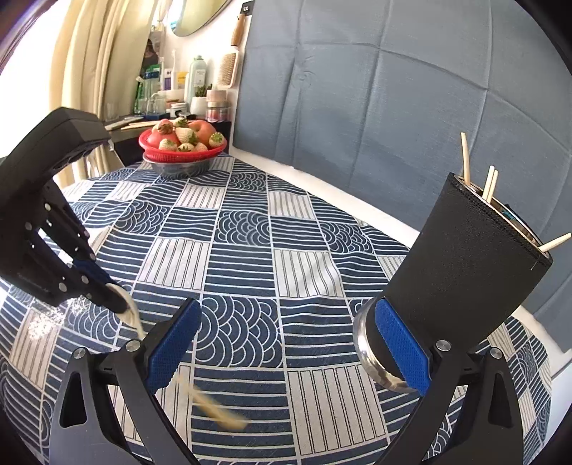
Question: Say which is nearer to the lens: the holder at (461, 265) or the spot at pixel (168, 192). Answer in a sentence.
Answer: Of the holder at (461, 265) and the spot at pixel (168, 192), the lower depth value goes to the holder at (461, 265).

Question: Looking at this photo, is the spot at pixel (460, 170) or the spot at pixel (306, 347) farther from where the picture was taken? Answer in a sentence.
Answer: Of the spot at pixel (460, 170) and the spot at pixel (306, 347), the more distant from the viewpoint is the spot at pixel (460, 170).

Question: So how far away from us is the spot at pixel (415, 103) in this picture? Answer in a sentence.
Answer: The spot at pixel (415, 103) appears at a camera distance of 27.3 centimeters.

Question: Measure the straight-line distance from the spot at pixel (134, 294) to the holder at (461, 265). Answer in a sentence.
Answer: A straight line from the spot at pixel (134, 294) to the holder at (461, 265) would be 26.2 centimeters long.

